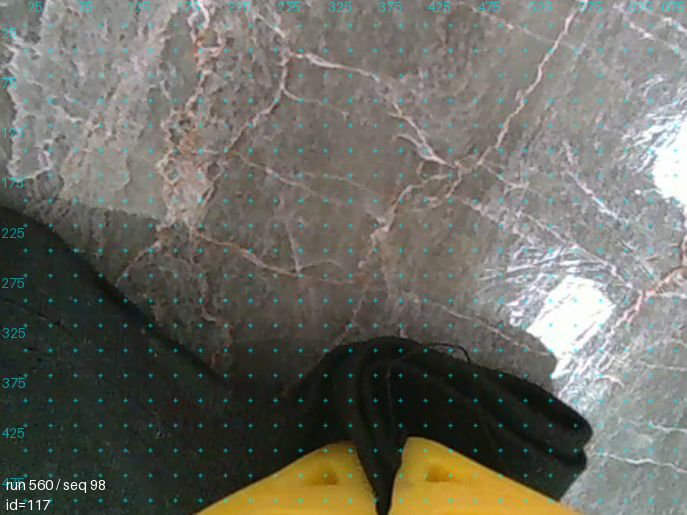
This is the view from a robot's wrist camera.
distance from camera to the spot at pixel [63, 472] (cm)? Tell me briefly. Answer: It's about 11.0 cm away.
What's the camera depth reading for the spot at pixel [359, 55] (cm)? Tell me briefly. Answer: That's 8.5 cm.
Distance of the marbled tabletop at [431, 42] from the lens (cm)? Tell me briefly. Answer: Approximately 8.4 cm.
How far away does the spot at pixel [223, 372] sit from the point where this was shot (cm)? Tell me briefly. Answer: The spot at pixel [223, 372] sits about 10.5 cm away.
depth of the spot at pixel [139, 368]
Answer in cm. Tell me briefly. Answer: 10.3 cm from the camera.
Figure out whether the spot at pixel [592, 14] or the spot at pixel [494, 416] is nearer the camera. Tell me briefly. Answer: The nearer one is the spot at pixel [592, 14].
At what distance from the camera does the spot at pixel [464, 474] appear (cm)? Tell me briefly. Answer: 8.0 cm from the camera.
